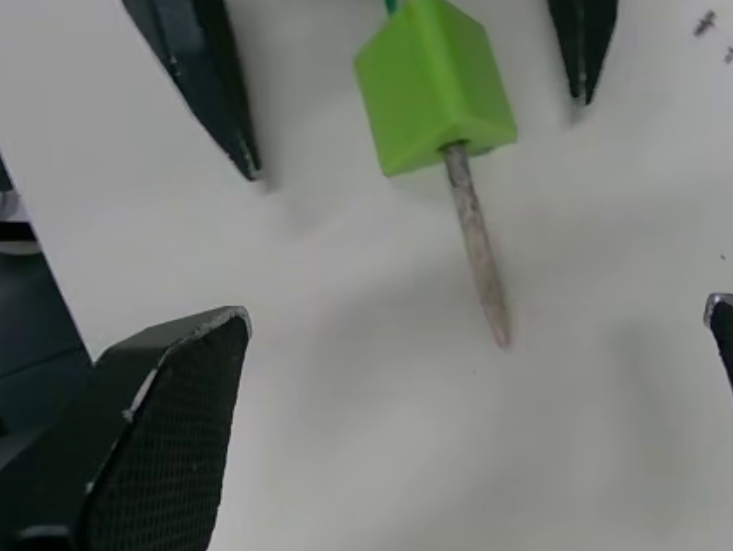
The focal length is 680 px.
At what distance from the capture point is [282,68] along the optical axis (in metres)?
0.163

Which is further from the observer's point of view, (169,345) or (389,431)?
(389,431)

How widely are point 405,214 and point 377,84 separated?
30mm

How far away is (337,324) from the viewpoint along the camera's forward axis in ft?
0.505

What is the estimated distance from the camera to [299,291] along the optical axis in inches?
6.13

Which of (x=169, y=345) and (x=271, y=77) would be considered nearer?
(x=169, y=345)

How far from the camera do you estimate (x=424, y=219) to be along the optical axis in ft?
0.511

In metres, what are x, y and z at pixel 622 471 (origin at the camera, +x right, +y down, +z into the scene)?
(0.055, 0.042, 0.142)

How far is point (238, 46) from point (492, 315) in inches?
3.46

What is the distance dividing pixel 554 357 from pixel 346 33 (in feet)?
0.296

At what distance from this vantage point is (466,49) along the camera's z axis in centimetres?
14.2

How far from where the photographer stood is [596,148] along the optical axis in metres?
0.154

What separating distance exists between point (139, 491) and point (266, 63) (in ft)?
0.395

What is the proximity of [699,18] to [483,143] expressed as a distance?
0.209ft

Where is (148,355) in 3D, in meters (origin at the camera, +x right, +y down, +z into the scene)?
(-0.024, 0.009, 0.076)

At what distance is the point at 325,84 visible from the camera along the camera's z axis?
6.38 inches

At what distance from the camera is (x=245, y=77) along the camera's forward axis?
0.164 m

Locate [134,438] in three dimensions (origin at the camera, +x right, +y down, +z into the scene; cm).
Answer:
(-2.2, 1.5, 6.6)

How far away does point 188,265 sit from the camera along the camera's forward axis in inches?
6.26

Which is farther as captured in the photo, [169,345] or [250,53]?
[250,53]

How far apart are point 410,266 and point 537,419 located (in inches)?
1.73
